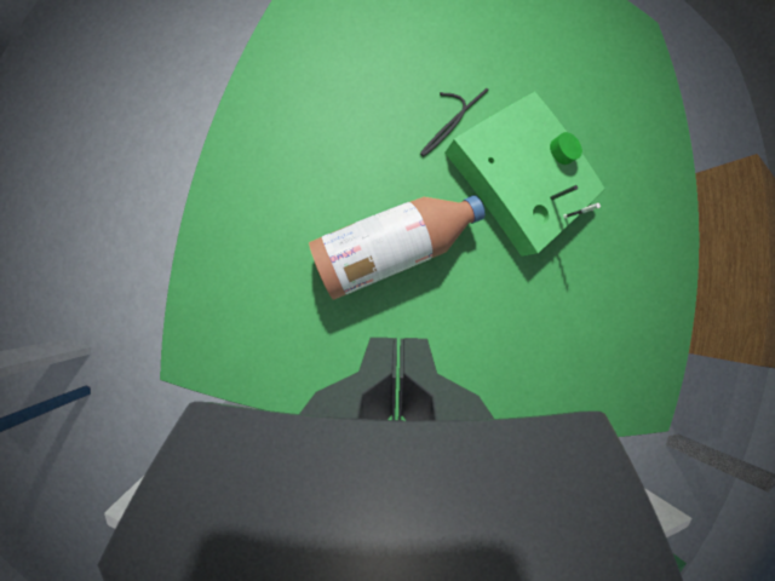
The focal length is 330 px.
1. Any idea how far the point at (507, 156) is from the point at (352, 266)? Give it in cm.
23.1
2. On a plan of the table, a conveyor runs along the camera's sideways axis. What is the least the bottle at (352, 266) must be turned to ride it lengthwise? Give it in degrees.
23
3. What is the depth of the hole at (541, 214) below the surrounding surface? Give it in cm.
1.2
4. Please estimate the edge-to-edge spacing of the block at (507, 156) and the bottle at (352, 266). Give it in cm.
2.4
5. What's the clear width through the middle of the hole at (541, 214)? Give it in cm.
2.5
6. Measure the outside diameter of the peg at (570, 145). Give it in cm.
3.9
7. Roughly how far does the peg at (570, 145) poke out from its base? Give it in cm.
2.2
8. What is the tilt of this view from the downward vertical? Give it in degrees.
6
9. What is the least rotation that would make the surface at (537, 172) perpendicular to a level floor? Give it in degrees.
90
